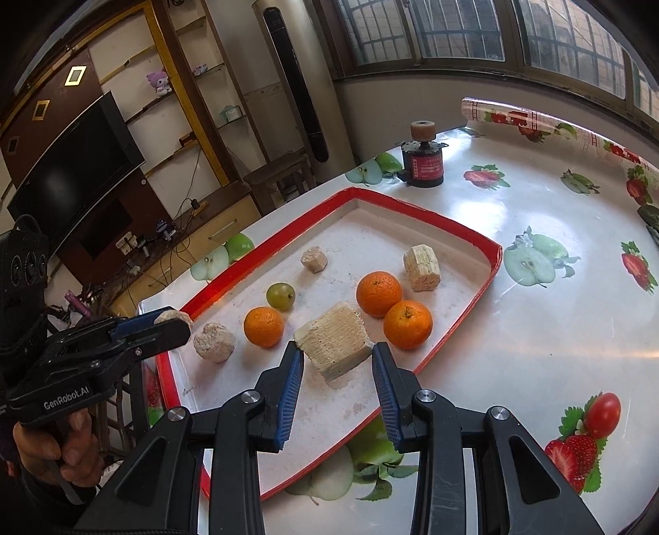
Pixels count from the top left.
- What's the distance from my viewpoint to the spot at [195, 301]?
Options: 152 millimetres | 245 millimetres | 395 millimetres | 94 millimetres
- 245 millimetres
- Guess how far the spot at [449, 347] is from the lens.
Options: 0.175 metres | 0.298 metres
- 0.175 metres
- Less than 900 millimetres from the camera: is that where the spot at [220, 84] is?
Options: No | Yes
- No
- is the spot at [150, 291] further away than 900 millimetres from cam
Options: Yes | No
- Yes
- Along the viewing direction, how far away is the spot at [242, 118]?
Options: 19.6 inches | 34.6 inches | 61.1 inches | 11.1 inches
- 61.1 inches
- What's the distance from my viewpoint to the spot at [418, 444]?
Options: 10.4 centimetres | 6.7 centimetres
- 6.7 centimetres
